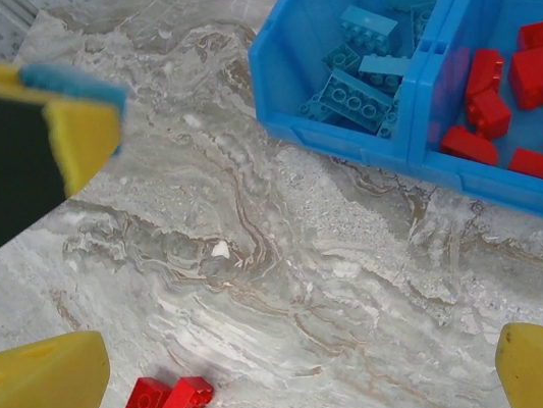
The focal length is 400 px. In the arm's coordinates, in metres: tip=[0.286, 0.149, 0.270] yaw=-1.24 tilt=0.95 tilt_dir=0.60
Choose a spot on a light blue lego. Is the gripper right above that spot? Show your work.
Light blue lego: pixel (370, 31)
Spot straight below the gripper: (414, 374)
Gap right in the picture ≈ 0.005 m, after correcting for the viewing angle (in raw pixels, the point is left of the landing spot)
Gap up in the picture ≈ 0.324 m
Picture right, in the arm's axes = (cos(yaw), sin(yaw)) = (cos(-1.24), sin(-1.24)) = (0.325, -0.946)
Picture up, in the arm's axes = (-sin(yaw), cos(yaw)) = (0.946, 0.325)
Move = gap right * picture right + gap up * picture up = 0.005 * (0.325, -0.946) + 0.324 * (0.946, 0.325) = (0.308, 0.101) m
New position = tip + move = (0.286, 0.149) + (0.308, 0.101) = (0.594, 0.250) m
Distance to move = sqrt(0.308^2 + 0.101^2) = 0.324 m
Lined up (within 0.02 m)? 0.324 >= 0.02, so no
